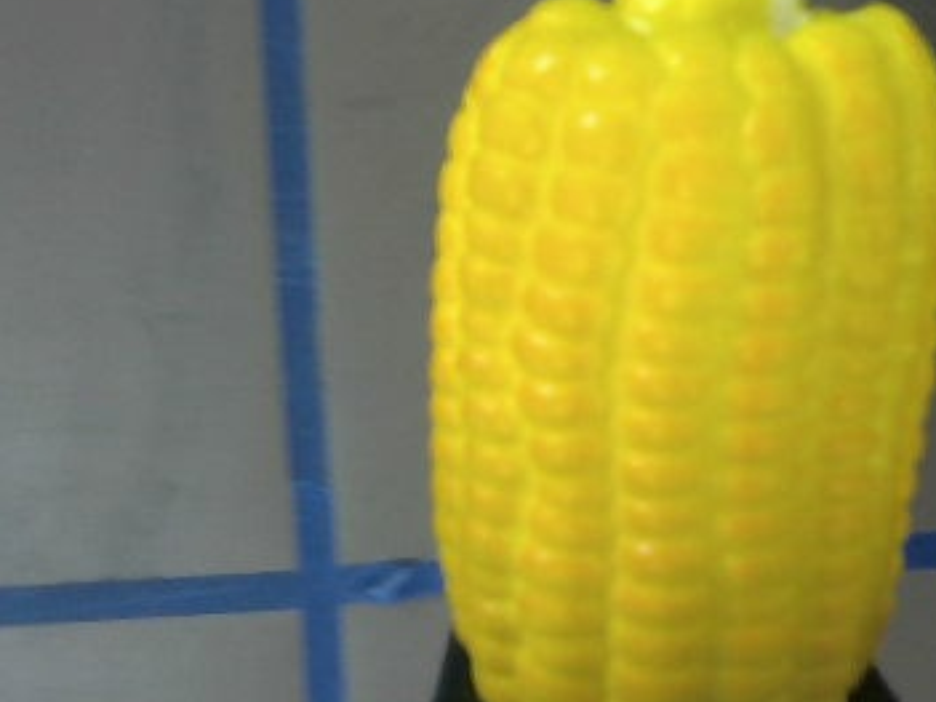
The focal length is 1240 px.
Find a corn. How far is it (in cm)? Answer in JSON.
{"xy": [692, 238], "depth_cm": 10.1}
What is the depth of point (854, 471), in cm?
10.9
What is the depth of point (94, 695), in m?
0.307
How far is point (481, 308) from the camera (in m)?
0.110
